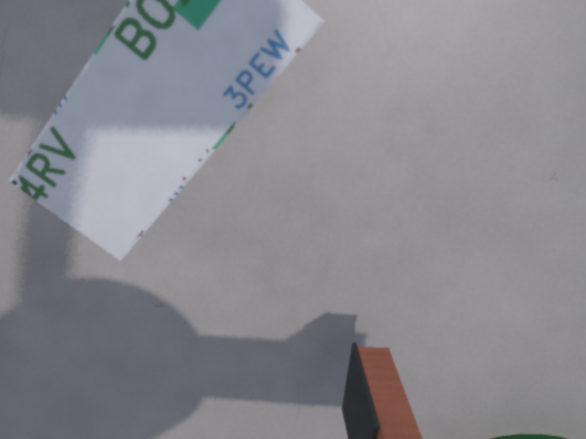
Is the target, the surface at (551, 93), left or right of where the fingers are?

Right

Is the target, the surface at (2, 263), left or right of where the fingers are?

Left

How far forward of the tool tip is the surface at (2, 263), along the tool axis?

Approximately 20 mm

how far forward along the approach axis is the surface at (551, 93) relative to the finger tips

Approximately 15 mm

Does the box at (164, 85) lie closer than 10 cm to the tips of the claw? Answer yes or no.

Yes

